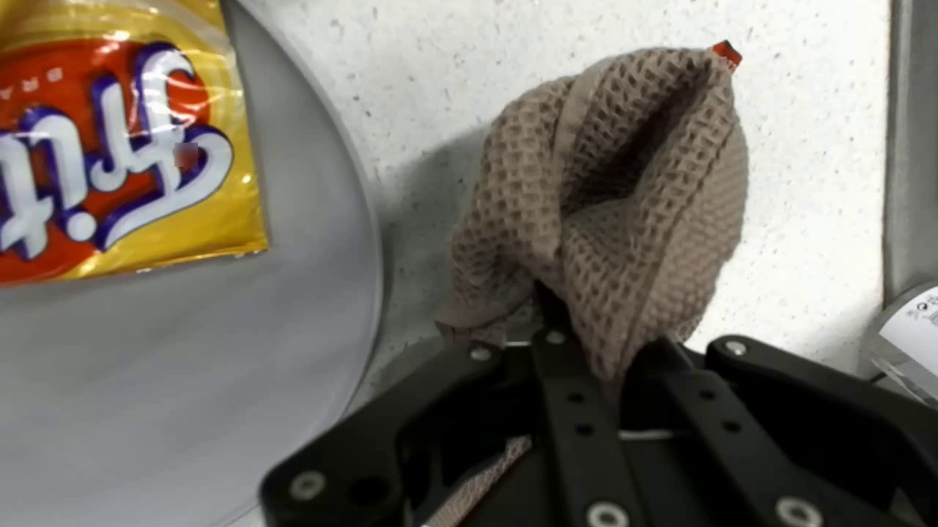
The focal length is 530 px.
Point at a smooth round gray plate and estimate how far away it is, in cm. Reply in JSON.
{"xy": [315, 330], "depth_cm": 21.9}
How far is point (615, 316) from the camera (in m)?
0.118
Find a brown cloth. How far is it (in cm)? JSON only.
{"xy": [659, 220], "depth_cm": 11.7}
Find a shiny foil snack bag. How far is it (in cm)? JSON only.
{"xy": [147, 168], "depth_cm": 15.7}
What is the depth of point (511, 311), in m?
0.155
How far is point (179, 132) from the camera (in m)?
0.162
